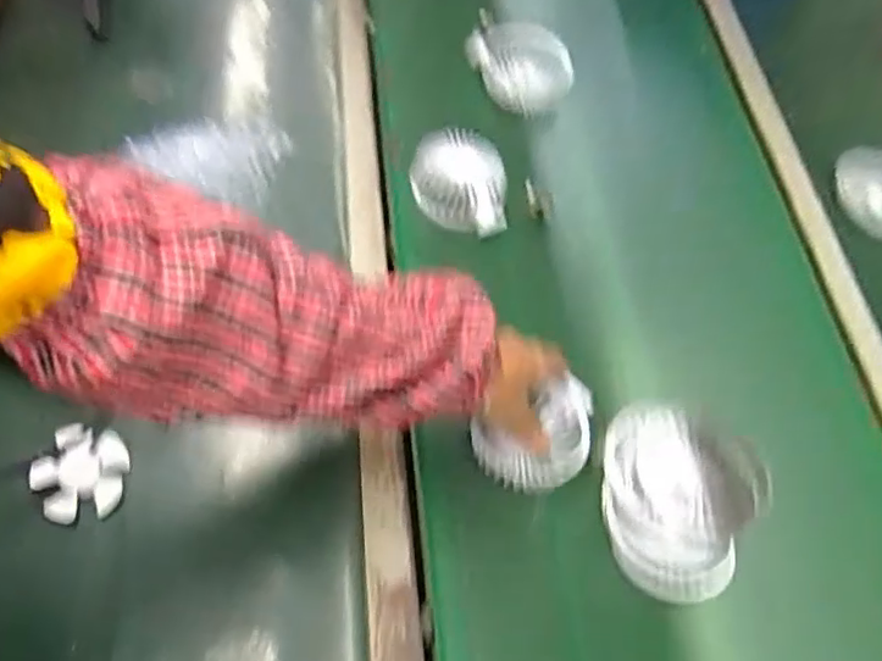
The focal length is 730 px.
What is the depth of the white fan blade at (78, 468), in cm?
56.3
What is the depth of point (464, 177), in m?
0.678
